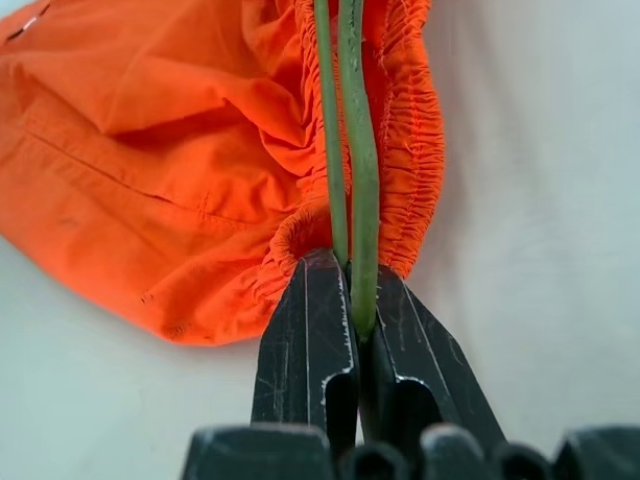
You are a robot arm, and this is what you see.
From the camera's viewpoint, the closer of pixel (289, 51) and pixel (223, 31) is pixel (289, 51).
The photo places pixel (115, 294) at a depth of 14.6 centimetres.
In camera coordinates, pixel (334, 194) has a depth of 8.7 centimetres.
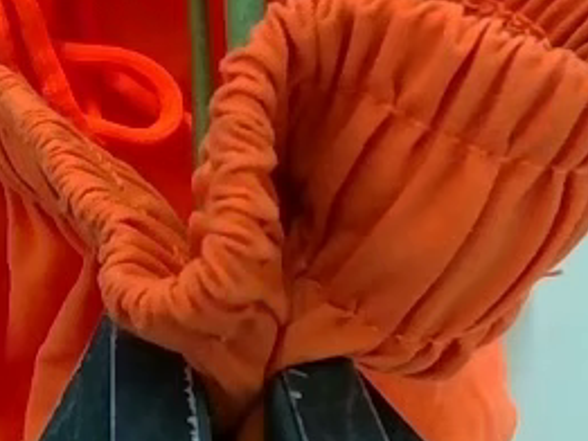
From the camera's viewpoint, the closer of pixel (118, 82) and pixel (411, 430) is pixel (411, 430).
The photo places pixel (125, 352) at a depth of 7.0 centimetres.
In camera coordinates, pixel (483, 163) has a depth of 7.4 centimetres.
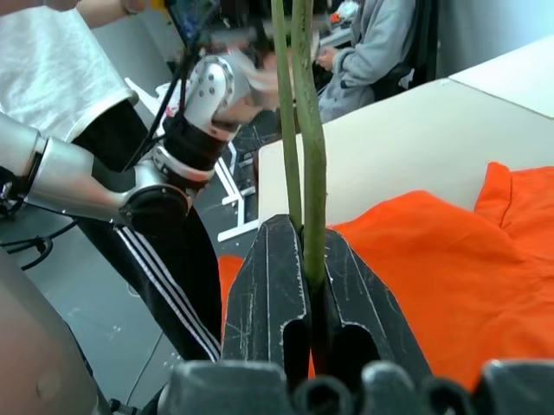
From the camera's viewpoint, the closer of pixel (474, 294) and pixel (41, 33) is pixel (474, 294).
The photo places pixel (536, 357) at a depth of 20.6 centimetres.
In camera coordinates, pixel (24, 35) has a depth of 60.4 centimetres.
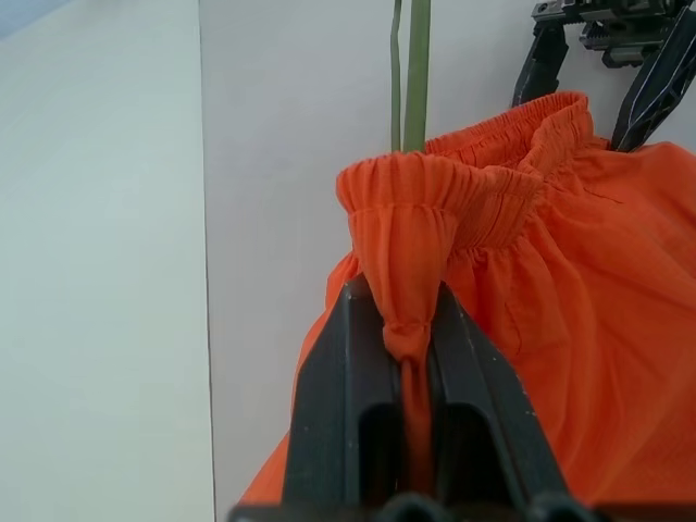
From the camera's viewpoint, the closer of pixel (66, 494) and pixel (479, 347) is pixel (479, 347).
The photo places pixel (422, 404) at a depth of 6.4 centimetres.
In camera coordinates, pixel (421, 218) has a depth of 6.9 centimetres.
